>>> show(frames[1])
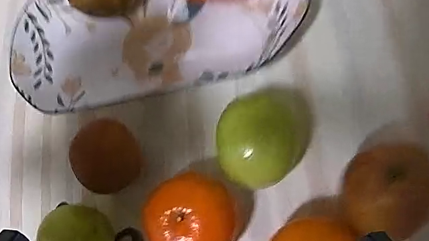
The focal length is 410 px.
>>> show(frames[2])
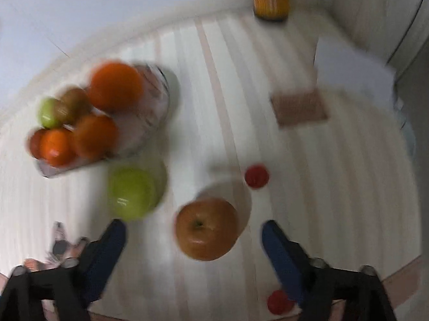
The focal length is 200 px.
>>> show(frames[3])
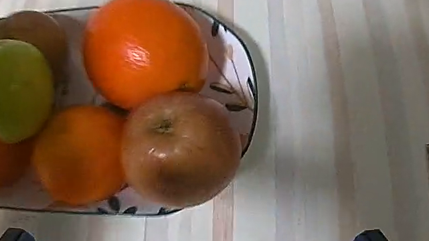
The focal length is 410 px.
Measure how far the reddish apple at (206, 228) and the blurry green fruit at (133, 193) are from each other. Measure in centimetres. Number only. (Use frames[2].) 8.5
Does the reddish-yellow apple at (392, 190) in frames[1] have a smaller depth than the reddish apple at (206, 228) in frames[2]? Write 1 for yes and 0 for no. 0
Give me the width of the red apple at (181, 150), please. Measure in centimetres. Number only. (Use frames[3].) 6.1
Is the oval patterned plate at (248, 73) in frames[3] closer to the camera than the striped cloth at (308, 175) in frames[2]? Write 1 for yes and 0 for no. 0
